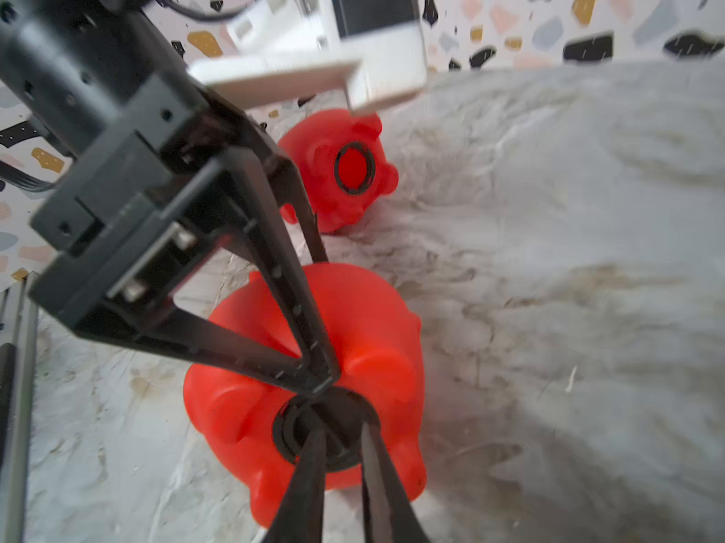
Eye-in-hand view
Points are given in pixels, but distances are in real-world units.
### what is distance between the spot at pixel (584, 328) and the spot at pixel (55, 24)
As the crow flies, the spot at pixel (584, 328) to the spot at pixel (55, 24) is 27.3 centimeters.

### How far from the camera would you say the spot at pixel (380, 253) is?
Looking through the camera, the spot at pixel (380, 253) is about 28.4 centimeters away.

### What's the distance to the spot at pixel (426, 402) from the camera position?
Measured from the camera, the spot at pixel (426, 402) is 18.8 centimeters away.

### So is the spot at pixel (584, 328) further from the camera than 31 centimeters, would you say?
no

### What depth does the camera see the spot at pixel (55, 24) at?
The spot at pixel (55, 24) has a depth from the camera of 8.9 centimeters.

### Estimate depth: the spot at pixel (209, 333).
The image puts the spot at pixel (209, 333) at a depth of 9.5 centimeters.

### Estimate the camera's range to the spot at pixel (113, 95).
The depth of the spot at pixel (113, 95) is 9.5 centimeters.

### Distance of the spot at pixel (140, 157) from camera < 20 centimeters?
yes

